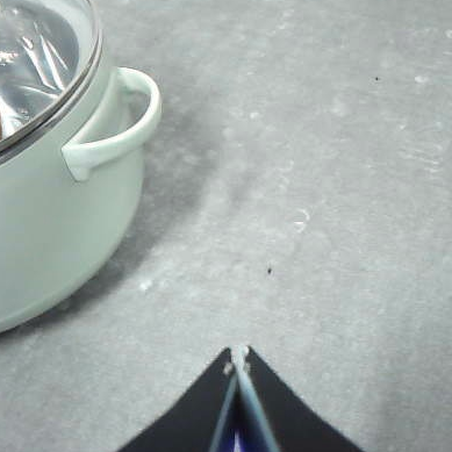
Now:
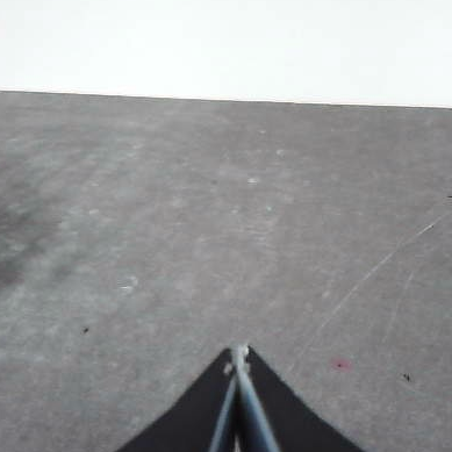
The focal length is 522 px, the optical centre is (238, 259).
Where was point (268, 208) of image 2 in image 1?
[439, 125]
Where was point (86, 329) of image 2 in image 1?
[269, 270]
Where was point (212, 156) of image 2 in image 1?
[372, 35]
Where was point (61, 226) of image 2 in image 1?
[225, 133]
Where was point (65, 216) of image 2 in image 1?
[228, 120]
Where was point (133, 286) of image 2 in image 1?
[305, 222]
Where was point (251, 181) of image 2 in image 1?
[418, 81]
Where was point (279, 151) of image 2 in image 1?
[450, 32]
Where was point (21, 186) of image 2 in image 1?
[175, 70]
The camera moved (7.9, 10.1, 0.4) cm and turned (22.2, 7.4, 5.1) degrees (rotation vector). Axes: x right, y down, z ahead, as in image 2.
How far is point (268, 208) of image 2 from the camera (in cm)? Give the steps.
Match in image 1: (439, 125)
Lens distortion: small
Without the rotation = (439, 125) rotated by (-22.2, -7.4, -5.1) degrees = (357, 318)
Shift in y = 318 - 208 = 110 px
Pixels from centre = 318 - 259 = 59 px
Depth = (focal length * move down - pixels from centre * move ahead) / shift = (522 * 10.1 - 59 * 0.4) / 110 = (5272.2 - 23.6) / 110 = 5248.6 / 110 = 47.7 cm
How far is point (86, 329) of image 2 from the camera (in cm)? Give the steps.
Match in image 1: (269, 270)
Lens distortion: small
Without the rotation = (269, 270) rotated by (-22.2, -7.4, -5.1) degrees = (211, 485)
Shift in y = 485 - 329 = 156 px
Pixels from centre = 485 - 259 = 226 px
Depth = (focal length * move down - pixels from centre * move ahead) / shift = (522 * 10.1 - 226 * 0.4) / 156 = (5272.2 - 90.4) / 156 = 5181.8 / 156 = 33.2 cm
